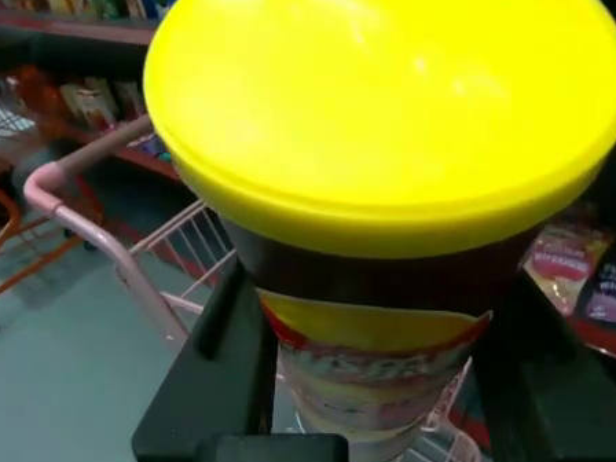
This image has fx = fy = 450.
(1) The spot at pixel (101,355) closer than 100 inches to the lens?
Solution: yes
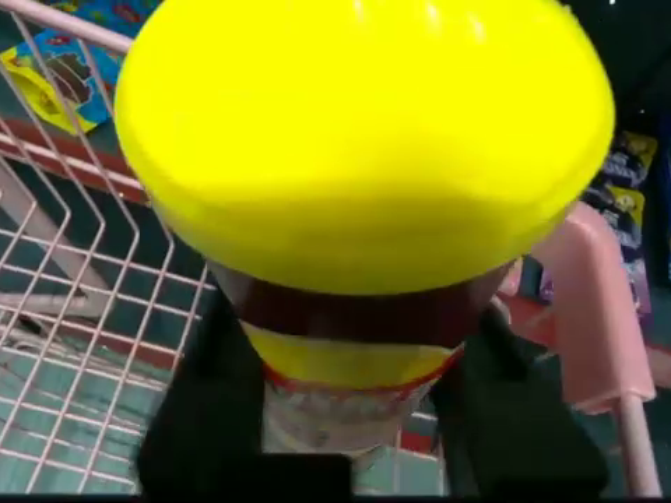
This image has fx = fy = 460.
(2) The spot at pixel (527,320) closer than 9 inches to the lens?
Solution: no
